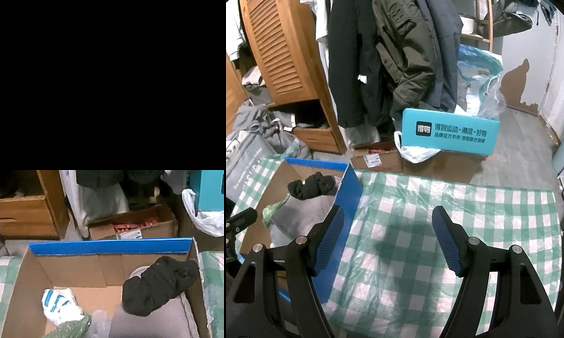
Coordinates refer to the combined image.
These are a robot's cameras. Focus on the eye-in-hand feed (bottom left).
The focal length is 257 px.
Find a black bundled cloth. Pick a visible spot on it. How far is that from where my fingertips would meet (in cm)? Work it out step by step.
Where the fingertips would meet: at (120, 335), depth ≈ 13.1 cm
Black bundled cloth: at (158, 286), depth ≈ 24.7 cm
Forward = object depth - fingertip depth = 24.7 - 13.1 = 11.6 cm
Right of the fingertips ≈ 3.7 cm
Down from the fingertips ≈ -1.8 cm
Straight-line distance = √(forward² + right² + down²) = √(11.6² + 3.7² + (-1.8)²) = 12.3 cm
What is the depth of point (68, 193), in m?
0.735
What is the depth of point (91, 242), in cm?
32.8
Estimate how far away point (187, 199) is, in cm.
57.3
